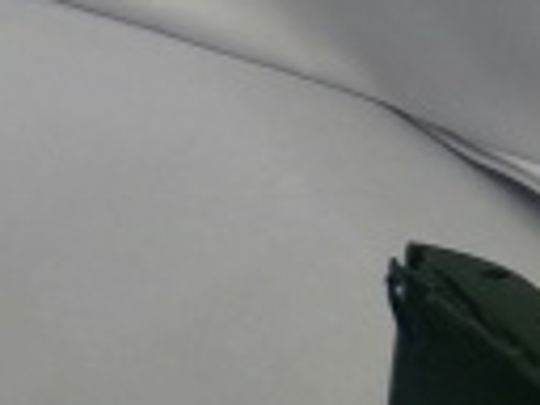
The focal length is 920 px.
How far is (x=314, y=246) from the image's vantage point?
18.8 centimetres

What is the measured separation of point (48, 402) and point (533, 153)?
0.375 ft

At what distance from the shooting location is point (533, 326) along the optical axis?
0.293ft

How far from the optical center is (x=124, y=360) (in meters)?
0.16

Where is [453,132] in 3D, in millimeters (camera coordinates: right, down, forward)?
(39, -15, 216)

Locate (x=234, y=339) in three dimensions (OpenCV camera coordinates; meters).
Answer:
(-0.007, 0.025, 0.169)

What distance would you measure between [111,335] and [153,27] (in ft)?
0.31

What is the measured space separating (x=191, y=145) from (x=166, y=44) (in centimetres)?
3.6

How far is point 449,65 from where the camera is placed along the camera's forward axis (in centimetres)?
20.9

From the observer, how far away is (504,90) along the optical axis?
20.4cm

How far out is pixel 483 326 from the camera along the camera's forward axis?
9.1cm

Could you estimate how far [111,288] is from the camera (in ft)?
0.56

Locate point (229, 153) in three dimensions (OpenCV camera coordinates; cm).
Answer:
(-1.0, -1.0, 20.3)

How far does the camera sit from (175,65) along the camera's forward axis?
8.74 inches

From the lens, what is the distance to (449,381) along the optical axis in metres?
0.10
